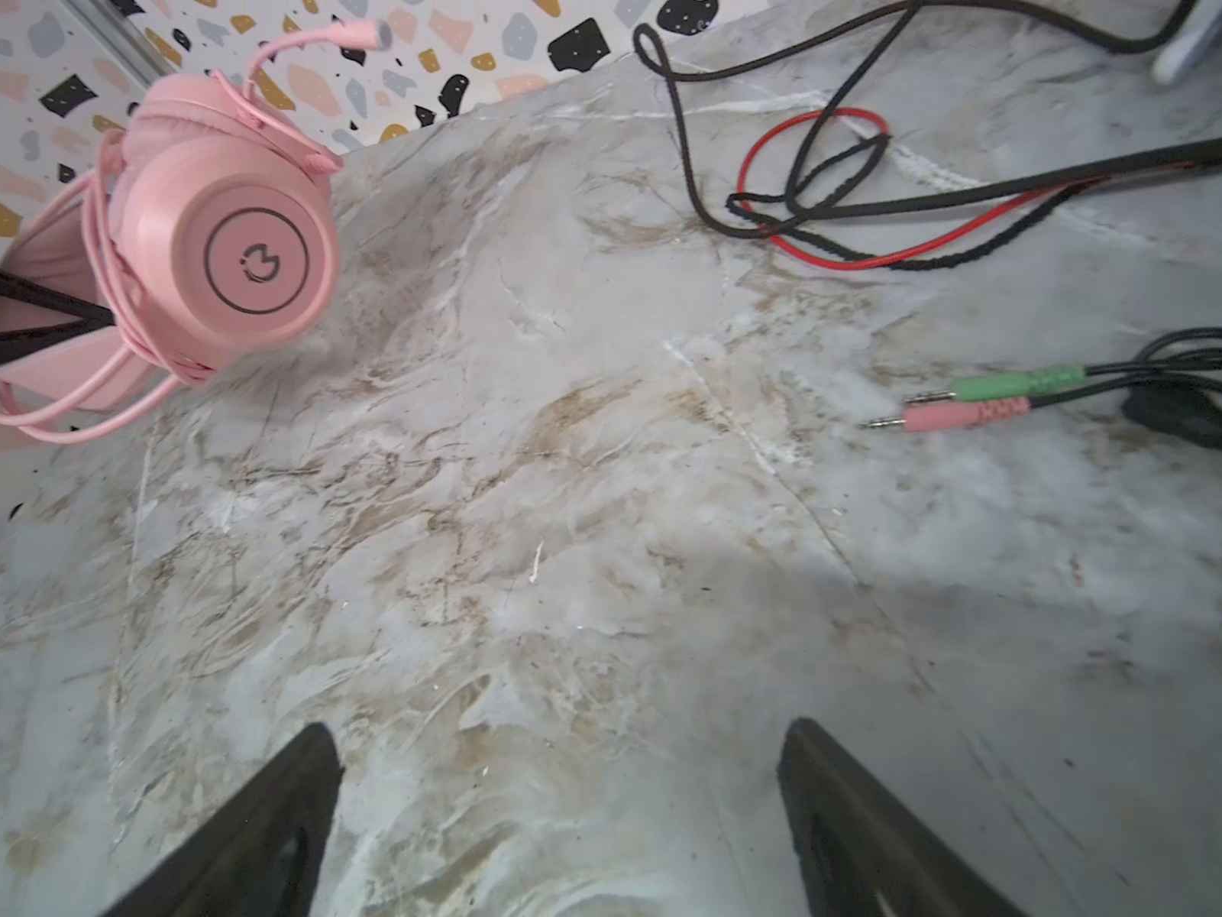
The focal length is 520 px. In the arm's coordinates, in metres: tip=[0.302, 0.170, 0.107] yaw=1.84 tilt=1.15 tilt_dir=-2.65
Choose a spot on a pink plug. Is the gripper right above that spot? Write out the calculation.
Pink plug: pixel (942, 415)
Going straight down, the gripper lands at: (681, 791)
Error right in the image ≈ 0.108 m
Error up in the image ≈ 0.099 m
Image right, in the arm's axes = (cos(yaw), sin(yaw)) = (cos(1.84), sin(1.84)) = (-0.266, 0.964)
Image up, in the arm's axes = (-sin(yaw), cos(yaw)) = (-0.964, -0.266)
Move = error right × image right + error up × image up = 0.108 × (-0.266, 0.964) + 0.099 × (-0.964, -0.266) = (-0.124, 0.078) m
New position = tip + move = (0.302, 0.170) + (-0.124, 0.078) = (0.178, 0.248) m
Length of the move = √((-0.124)² + 0.078²) = 0.146 m
Lined up (within 0.02 m)? 0.146 ≥ 0.02, so no
